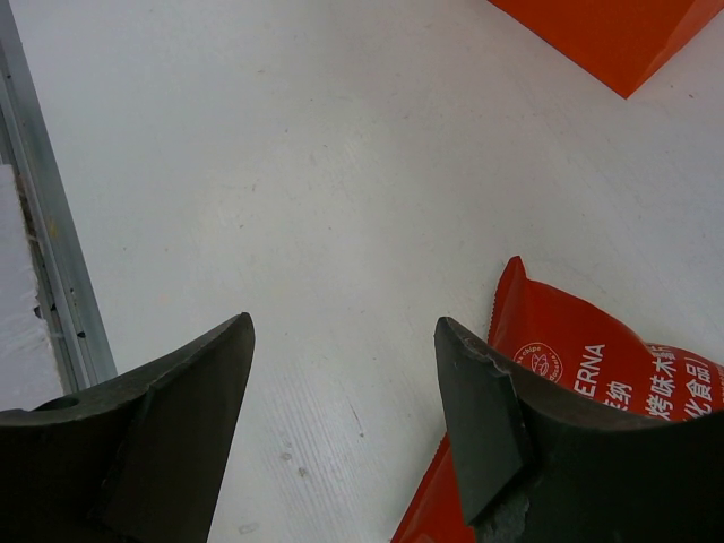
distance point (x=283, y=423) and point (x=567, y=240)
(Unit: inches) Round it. 9in
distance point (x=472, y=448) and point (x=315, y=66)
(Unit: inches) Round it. 14in
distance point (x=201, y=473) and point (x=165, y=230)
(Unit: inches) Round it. 12in
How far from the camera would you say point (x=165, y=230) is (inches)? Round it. 14in
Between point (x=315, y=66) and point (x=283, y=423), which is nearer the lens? point (x=283, y=423)
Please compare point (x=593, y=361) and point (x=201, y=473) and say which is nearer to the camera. point (x=201, y=473)
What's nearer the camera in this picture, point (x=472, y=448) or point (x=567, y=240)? point (x=472, y=448)
